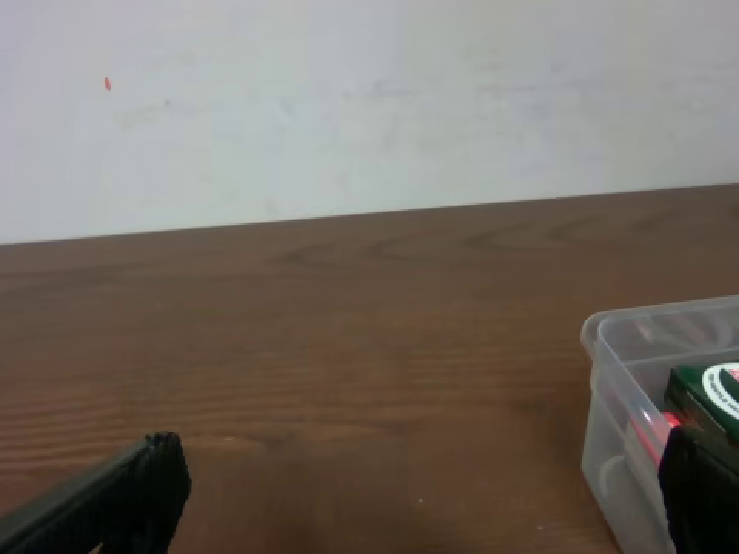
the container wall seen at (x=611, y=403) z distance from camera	223 millimeters
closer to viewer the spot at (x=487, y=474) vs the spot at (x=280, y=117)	the spot at (x=487, y=474)
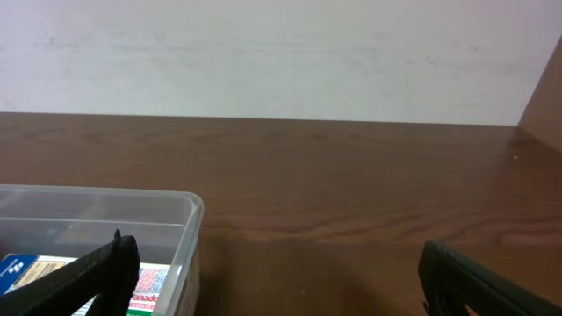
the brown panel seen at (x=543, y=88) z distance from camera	566 millimeters
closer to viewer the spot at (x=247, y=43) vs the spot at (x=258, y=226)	the spot at (x=258, y=226)
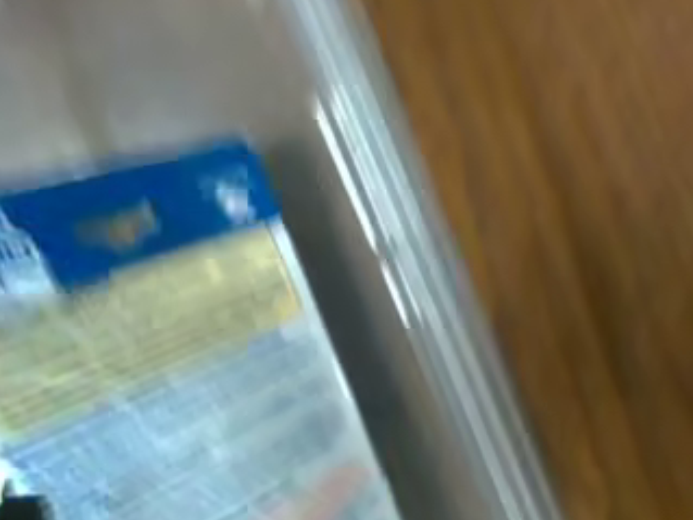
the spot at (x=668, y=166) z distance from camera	246 millimeters
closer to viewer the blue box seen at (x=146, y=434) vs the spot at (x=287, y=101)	the blue box seen at (x=146, y=434)
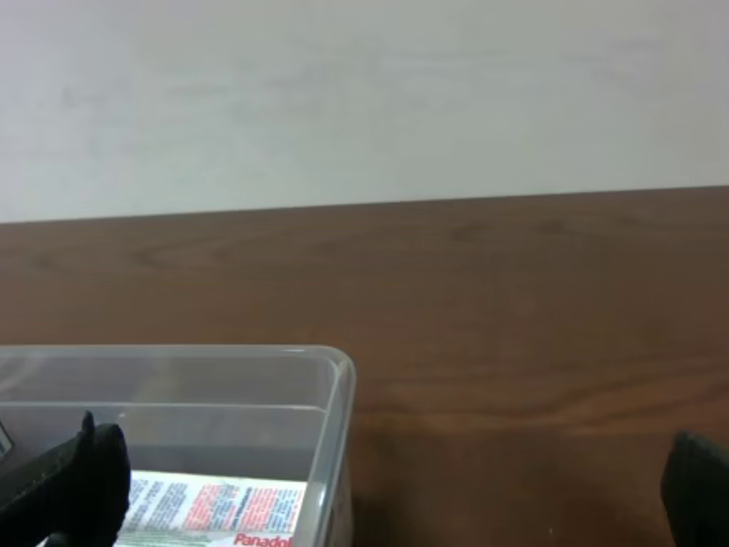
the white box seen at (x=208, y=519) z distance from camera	255 millimeters
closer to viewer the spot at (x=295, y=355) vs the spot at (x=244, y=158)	the spot at (x=295, y=355)
